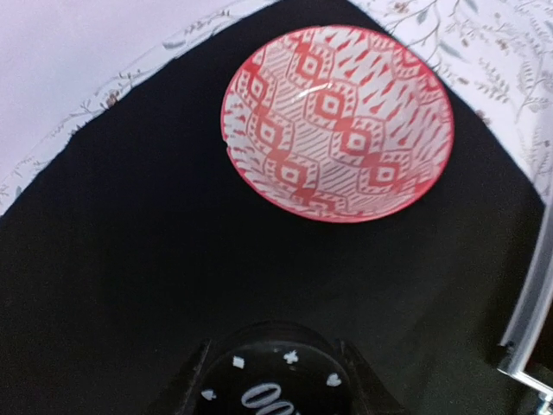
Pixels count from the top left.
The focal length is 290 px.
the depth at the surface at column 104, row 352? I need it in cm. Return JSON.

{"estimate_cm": 18}

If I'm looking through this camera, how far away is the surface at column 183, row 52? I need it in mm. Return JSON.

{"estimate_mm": 236}

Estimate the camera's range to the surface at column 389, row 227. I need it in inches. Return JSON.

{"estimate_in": 7}

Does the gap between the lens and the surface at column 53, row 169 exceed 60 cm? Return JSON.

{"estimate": false}

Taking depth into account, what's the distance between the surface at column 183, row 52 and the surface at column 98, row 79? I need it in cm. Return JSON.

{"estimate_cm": 9}

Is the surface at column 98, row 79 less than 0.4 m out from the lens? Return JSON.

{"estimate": true}

